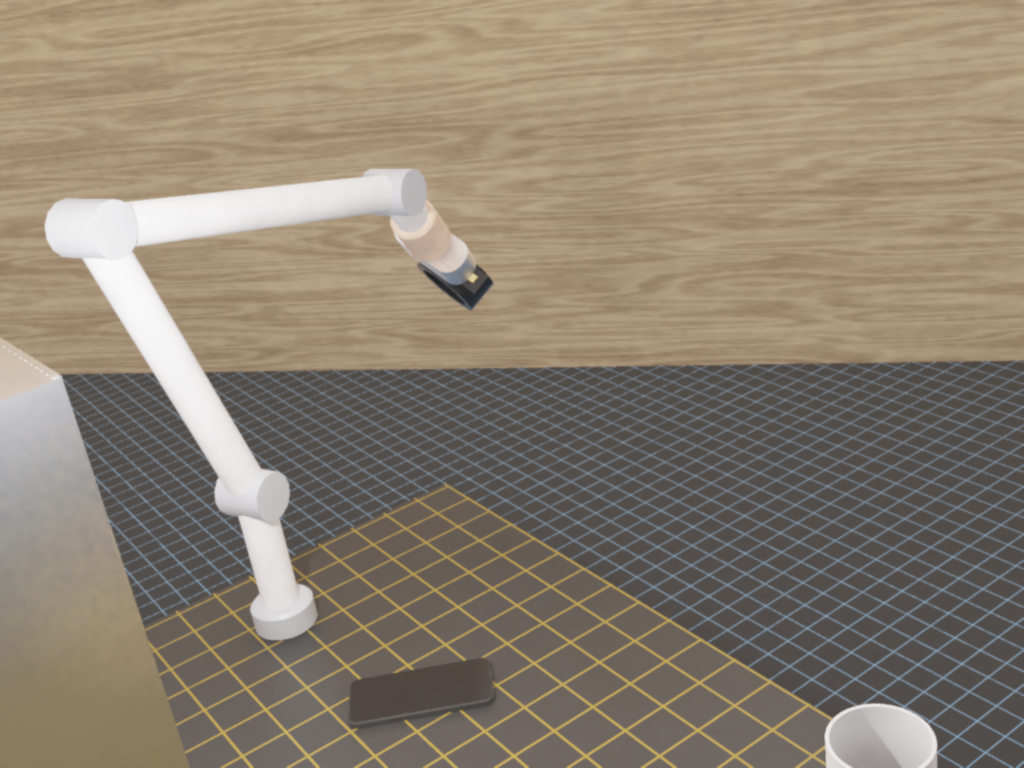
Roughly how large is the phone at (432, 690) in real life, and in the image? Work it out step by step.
Physical size ≈ 15.2 cm
Edges: (349, 705), (492, 680)
Apparent size = sqrt((492 - 349)^2 + (705 - 680)^2) = 145 px
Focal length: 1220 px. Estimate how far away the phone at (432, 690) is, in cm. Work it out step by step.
Distance = focal length * physical size / apparent size = 1220 * 15.2 / 145 = 127.9 cm
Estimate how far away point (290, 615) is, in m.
1.41
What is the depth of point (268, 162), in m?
3.63
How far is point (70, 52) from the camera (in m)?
3.65
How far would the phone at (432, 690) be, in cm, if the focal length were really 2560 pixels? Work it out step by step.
Distance = focal length * physical size / apparent size = 2560 * 15.2 / 145 = 268.4 cm
